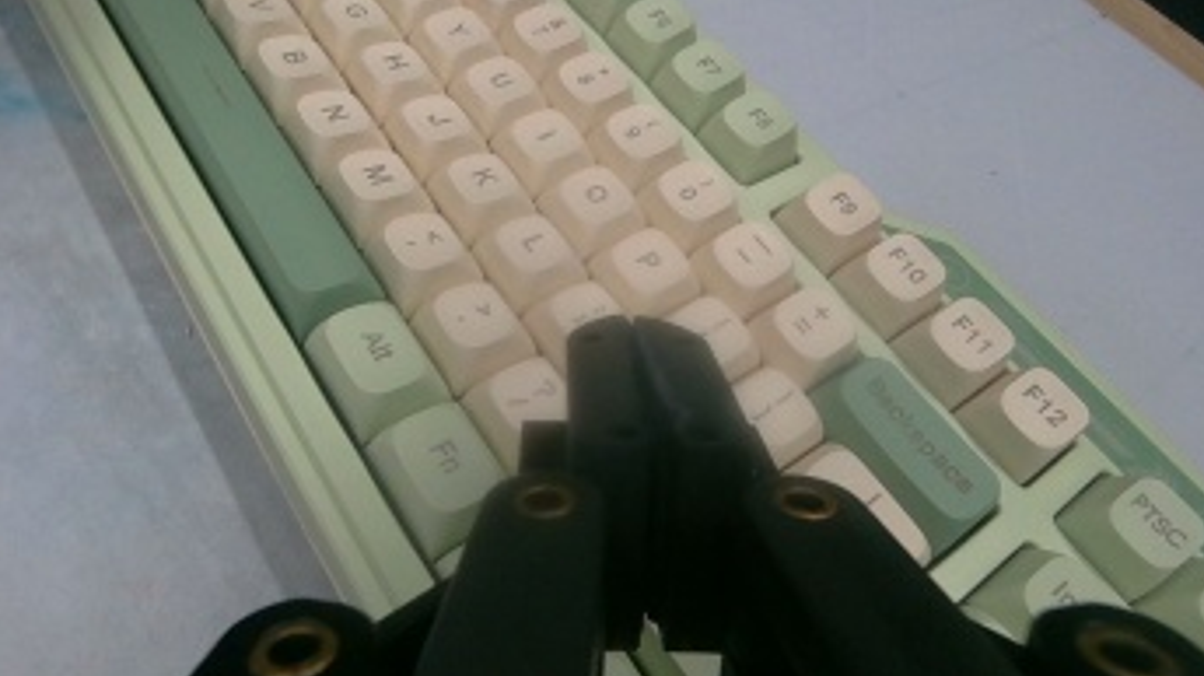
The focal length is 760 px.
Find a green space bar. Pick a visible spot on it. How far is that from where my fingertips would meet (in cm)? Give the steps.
Where the fingertips would meet: at (628, 419), depth ≈ 11.2 cm
Green space bar: at (316, 274), depth ≈ 13.6 cm
Ahead = object depth − fingertip depth = 13.6 − 11.2 = 2.4 cm
Right of the fingertips ≈ -5.4 cm
Down from the fingertips ≈ -2.4 cm
Straight-line distance = √(ahead² + right² + down²) = √(2.4² + (-5.4)² + (-2.4)²) = 6.4 cm
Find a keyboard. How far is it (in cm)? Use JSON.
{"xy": [453, 159], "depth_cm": 15.9}
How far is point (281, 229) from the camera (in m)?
0.140
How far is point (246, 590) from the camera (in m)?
0.132
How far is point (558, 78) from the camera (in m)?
0.173
